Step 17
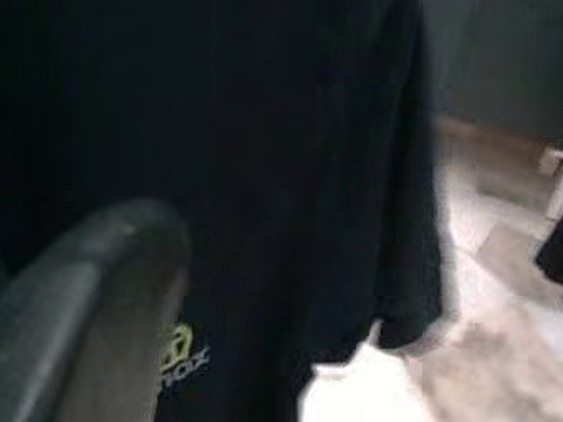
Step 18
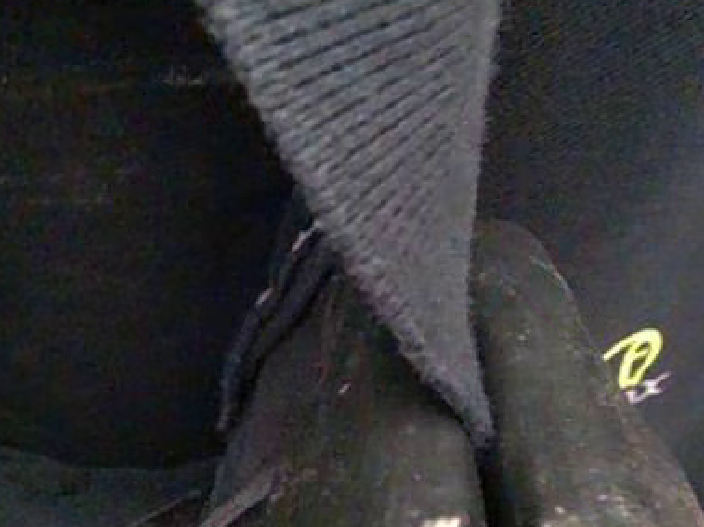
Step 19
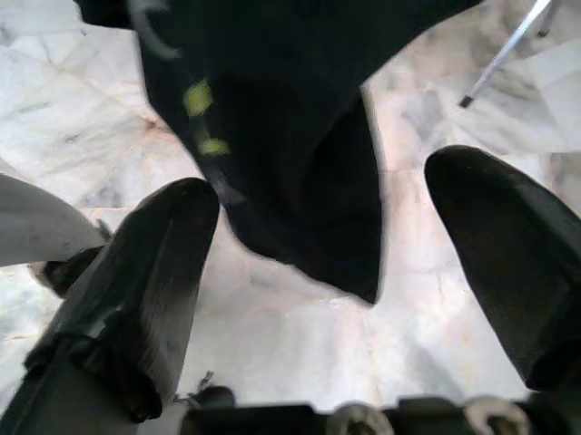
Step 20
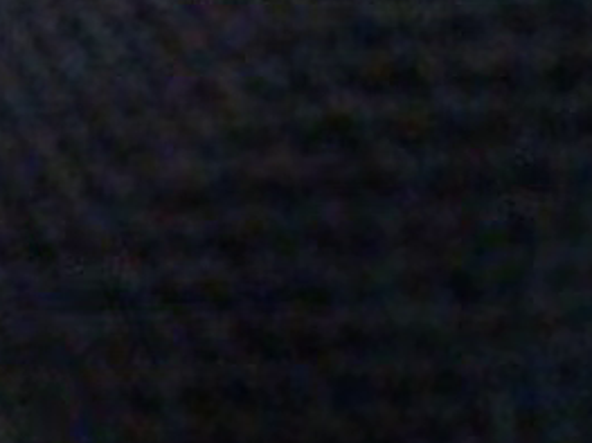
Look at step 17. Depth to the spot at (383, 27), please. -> 0.231 metres
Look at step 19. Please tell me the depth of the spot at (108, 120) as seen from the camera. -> 0.851 metres
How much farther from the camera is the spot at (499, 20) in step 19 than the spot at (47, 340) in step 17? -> 1.040 metres
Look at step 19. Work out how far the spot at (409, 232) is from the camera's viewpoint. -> 0.825 metres
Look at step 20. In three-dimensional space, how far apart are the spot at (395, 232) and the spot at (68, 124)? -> 0.026 metres
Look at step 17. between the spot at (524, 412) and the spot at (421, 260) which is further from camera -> the spot at (524, 412)
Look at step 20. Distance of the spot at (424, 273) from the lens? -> 0.069 metres
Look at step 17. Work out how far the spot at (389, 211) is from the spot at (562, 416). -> 0.893 metres
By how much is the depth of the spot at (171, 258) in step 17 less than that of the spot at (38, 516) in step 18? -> 0.050 metres
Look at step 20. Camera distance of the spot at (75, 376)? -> 0.068 metres
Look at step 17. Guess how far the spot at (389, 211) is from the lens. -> 0.295 metres
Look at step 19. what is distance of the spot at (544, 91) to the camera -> 0.984 metres
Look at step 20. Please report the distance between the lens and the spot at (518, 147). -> 0.069 metres
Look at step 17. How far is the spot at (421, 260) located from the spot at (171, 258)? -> 0.233 metres
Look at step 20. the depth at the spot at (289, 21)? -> 0.069 metres
